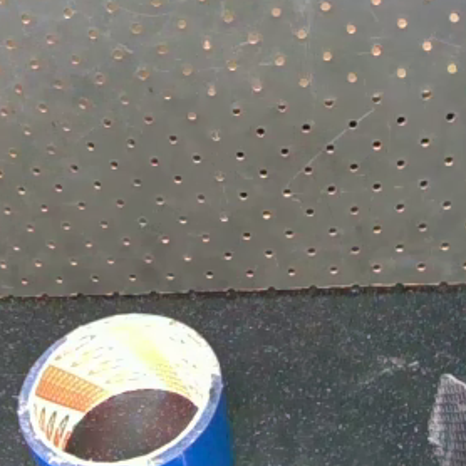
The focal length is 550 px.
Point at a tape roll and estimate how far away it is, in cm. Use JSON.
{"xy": [133, 356], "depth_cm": 28.8}
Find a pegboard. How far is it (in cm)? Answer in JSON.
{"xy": [292, 101], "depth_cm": 30.1}
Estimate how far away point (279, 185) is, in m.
0.322
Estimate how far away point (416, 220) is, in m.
0.316
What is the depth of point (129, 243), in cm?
35.5
